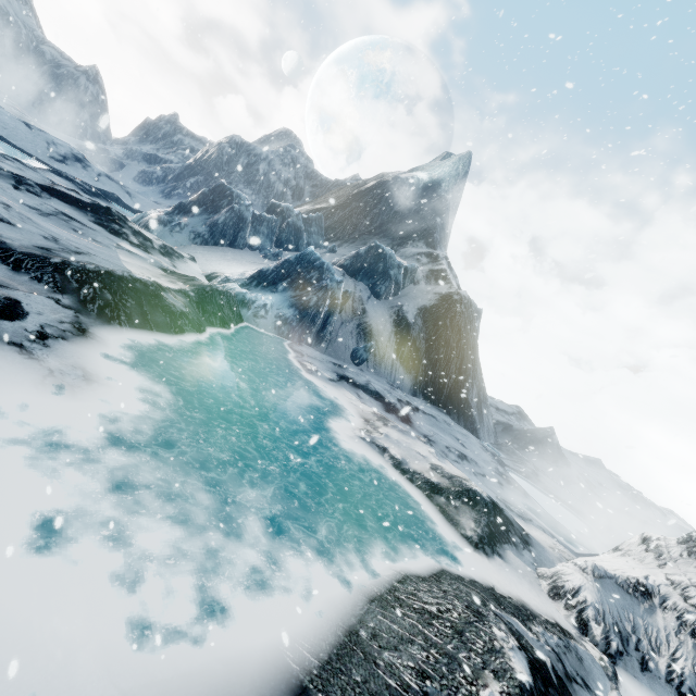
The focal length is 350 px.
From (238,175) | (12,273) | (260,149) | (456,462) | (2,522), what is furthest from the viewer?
(260,149)

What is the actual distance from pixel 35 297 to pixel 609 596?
16092 millimetres

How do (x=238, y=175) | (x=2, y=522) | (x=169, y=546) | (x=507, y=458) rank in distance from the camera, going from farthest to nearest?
(x=238, y=175) → (x=507, y=458) → (x=169, y=546) → (x=2, y=522)

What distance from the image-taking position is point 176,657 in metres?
3.55

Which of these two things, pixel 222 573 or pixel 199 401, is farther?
pixel 199 401

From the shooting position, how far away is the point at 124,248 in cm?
1712

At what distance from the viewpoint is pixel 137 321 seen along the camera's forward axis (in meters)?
10.3

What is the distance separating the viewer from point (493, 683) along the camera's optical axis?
4.34m

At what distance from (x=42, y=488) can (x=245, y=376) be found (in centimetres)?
806

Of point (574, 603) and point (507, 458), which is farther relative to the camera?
point (507, 458)

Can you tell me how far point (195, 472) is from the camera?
6371mm

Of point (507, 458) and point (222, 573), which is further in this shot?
point (507, 458)

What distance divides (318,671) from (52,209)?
67.4ft

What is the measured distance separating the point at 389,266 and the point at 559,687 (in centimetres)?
2988

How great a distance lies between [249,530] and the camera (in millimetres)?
5801

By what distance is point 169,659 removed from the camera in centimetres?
350

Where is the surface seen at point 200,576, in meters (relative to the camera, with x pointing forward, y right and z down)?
(4.56, -1.93, 3.00)

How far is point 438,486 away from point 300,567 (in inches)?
268

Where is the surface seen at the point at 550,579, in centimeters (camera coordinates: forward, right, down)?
(948, 553, 630)

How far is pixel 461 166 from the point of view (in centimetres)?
5478

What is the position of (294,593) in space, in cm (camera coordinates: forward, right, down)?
(508, -79, 358)

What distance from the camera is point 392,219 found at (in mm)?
47062

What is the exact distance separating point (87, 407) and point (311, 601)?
195 inches
